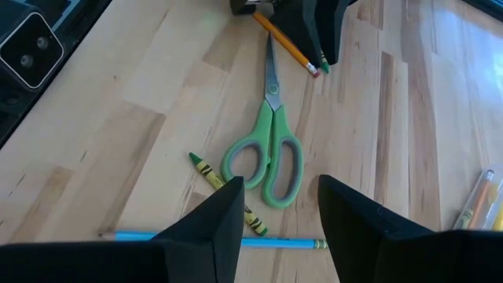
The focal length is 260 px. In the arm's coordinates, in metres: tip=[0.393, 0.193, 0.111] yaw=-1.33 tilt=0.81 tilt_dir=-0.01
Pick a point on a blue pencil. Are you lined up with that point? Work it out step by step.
Blue pencil: pixel (275, 243)
Going straight down, the gripper lands at: (233, 219)
Error right in the image ≈ 0.036 m
Error up in the image ≈ -0.018 m
Image right, in the arm's axes = (cos(yaw), sin(yaw)) = (cos(-1.33), sin(-1.33)) = (0.238, -0.971)
Image up, in the arm's axes = (-sin(yaw), cos(yaw)) = (0.971, 0.238)
Move = error right × image right + error up × image up = 0.036 × (0.238, -0.971) + (-0.018) × (0.971, 0.238) = (-0.009, -0.039) m
Target = tip + move = (0.393, 0.193) + (-0.009, -0.039) = (0.384, 0.154) m
Distance to move = √((-0.009)² + (-0.039)²) = 0.040 m
Lined up (within 0.02 m)? 0.040 ≥ 0.02, so no
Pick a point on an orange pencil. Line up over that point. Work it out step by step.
Orange pencil: pixel (259, 16)
Going straight down, the gripper lands at: (233, 219)
Error right in the image ≈ 0.018 m
Error up in the image ≈ 0.226 m
Image right, in the arm's axes = (cos(yaw), sin(yaw)) = (cos(-1.33), sin(-1.33)) = (0.238, -0.971)
Image up, in the arm's axes = (-sin(yaw), cos(yaw)) = (0.971, 0.238)
Move = error right × image right + error up × image up = 0.018 × (0.238, -0.971) + 0.226 × (0.971, 0.238) = (0.224, 0.036) m
Target = tip + move = (0.393, 0.193) + (0.224, 0.036) = (0.617, 0.229) m
Distance to move = √(0.224² + 0.036²) = 0.227 m
Lined up already (within 0.02 m)? 0.227 ≥ 0.02, so no
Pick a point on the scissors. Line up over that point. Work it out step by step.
Scissors: pixel (271, 129)
Going straight down, the gripper lands at: (233, 219)
Error right in the image ≈ 0.032 m
Error up in the image ≈ 0.085 m
Image right, in the arm's axes = (cos(yaw), sin(yaw)) = (cos(-1.33), sin(-1.33)) = (0.238, -0.971)
Image up, in the arm's axes = (-sin(yaw), cos(yaw)) = (0.971, 0.238)
Move = error right × image right + error up × image up = 0.032 × (0.238, -0.971) + 0.085 × (0.971, 0.238) = (0.090, -0.011) m
Target = tip + move = (0.393, 0.193) + (0.090, -0.011) = (0.483, 0.182) m
Distance to move = √(0.090² + (-0.011)²) = 0.091 m
Lined up already (within 0.02 m)? 0.091 ≥ 0.02, so no
